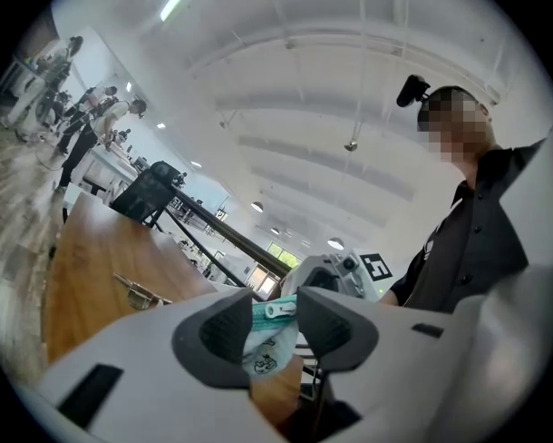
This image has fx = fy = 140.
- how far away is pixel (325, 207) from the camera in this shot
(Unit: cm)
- 454.5 cm
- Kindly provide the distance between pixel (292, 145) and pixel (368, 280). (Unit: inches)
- 150.1 in
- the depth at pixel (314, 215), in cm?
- 531.2 cm
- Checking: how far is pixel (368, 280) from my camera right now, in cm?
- 17.3 cm
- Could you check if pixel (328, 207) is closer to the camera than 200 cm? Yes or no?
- no
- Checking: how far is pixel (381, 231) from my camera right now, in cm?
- 375.0 cm
